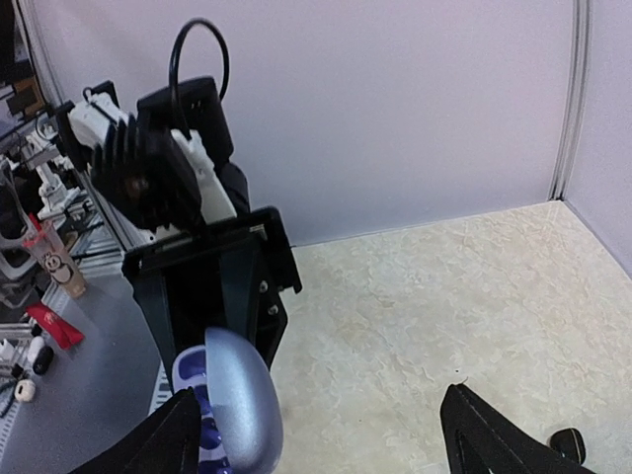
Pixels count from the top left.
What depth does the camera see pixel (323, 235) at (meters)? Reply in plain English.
Along the camera's viewing axis, pixel (323, 235) is 0.723 m out.
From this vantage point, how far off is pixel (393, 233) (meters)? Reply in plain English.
From where the picture was taken, pixel (393, 233) is about 0.645 m away.
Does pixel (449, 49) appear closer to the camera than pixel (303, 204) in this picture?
Yes
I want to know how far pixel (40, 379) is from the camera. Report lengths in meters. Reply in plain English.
The image puts pixel (40, 379) at a depth of 0.469 m.
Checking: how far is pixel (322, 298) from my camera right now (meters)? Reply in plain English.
The scene depth at pixel (322, 298) is 0.548 m.
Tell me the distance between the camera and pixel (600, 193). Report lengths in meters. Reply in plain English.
From the lens, pixel (600, 193) is about 0.521 m away.
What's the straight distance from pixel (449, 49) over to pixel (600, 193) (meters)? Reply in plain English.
The 3D distance between pixel (449, 49) and pixel (600, 193) comes to 0.426 m.
